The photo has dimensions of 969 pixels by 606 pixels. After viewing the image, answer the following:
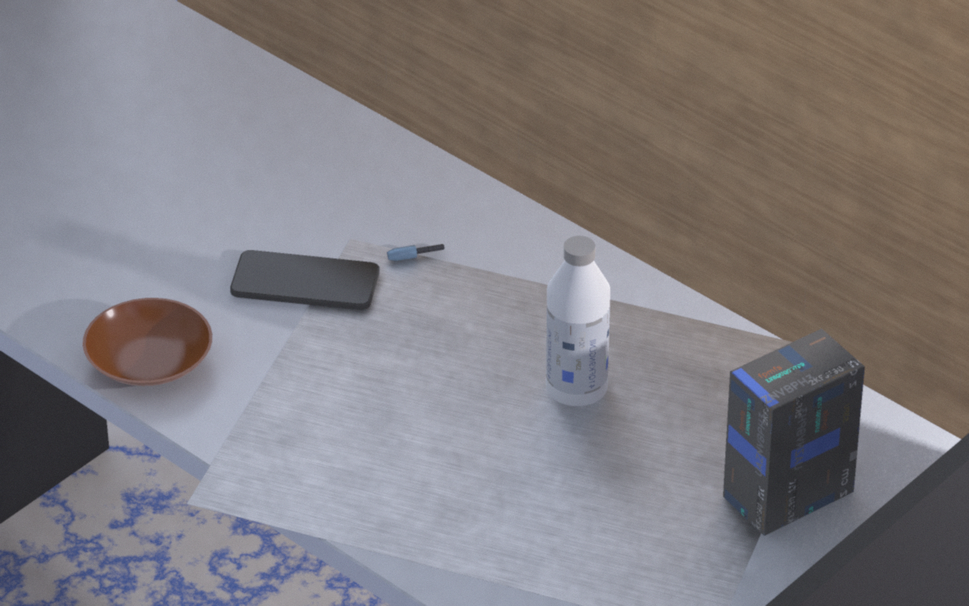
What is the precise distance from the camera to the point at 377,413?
3488 millimetres

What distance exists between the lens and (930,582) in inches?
122.27

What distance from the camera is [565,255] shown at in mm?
3402

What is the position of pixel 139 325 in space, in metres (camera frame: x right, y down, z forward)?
(-0.343, 0.022, 3.574)

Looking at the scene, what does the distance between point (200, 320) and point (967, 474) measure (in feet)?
2.82

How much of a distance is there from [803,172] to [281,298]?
565 mm

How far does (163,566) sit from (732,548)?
1.30 metres

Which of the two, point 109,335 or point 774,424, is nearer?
point 774,424

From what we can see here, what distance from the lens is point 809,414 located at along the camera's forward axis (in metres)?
3.29

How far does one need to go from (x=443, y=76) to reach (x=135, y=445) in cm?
82.7

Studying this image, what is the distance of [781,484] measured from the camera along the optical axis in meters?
3.33

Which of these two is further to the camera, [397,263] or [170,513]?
[170,513]

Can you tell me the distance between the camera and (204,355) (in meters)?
3.51

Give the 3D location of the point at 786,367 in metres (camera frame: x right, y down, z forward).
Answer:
(0.277, 0.059, 3.297)

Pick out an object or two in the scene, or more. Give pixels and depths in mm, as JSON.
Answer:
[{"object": "plug", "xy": [411, 251], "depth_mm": 3658}, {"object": "phone", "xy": [305, 279], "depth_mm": 3629}]

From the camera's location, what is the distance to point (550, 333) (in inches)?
136.05

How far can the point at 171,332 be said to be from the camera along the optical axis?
357.0cm
